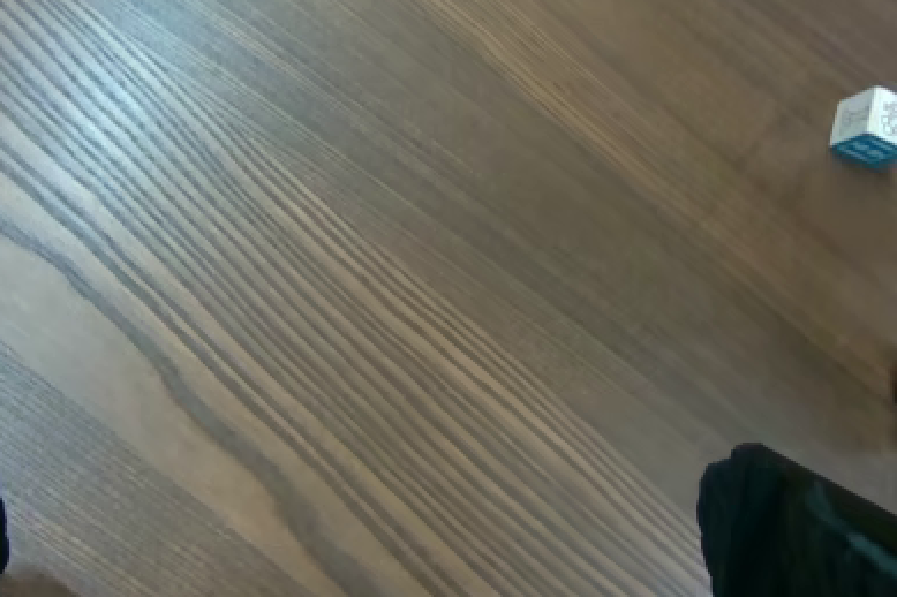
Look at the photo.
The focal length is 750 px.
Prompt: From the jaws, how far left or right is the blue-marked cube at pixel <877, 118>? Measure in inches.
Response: right by 11.3

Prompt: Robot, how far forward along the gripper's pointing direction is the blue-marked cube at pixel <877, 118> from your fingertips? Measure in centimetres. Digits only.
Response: 32.9

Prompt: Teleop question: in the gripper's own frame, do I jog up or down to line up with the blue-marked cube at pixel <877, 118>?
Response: down

